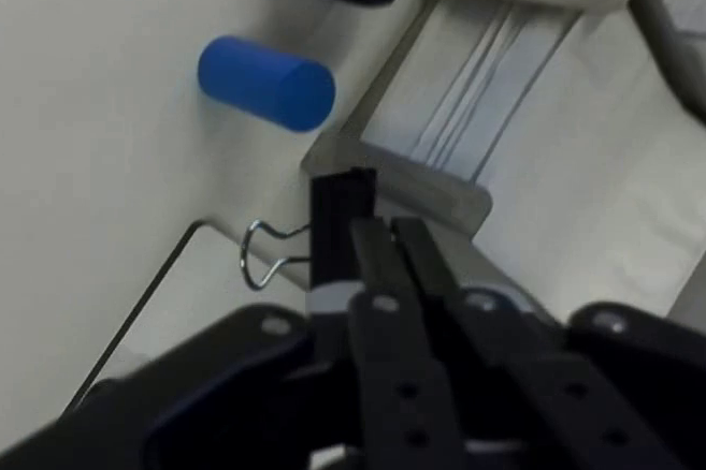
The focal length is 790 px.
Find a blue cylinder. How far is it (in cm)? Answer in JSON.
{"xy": [275, 85], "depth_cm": 30.5}
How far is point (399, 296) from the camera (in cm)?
12.9
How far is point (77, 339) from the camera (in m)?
0.356
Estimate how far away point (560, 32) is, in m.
0.341
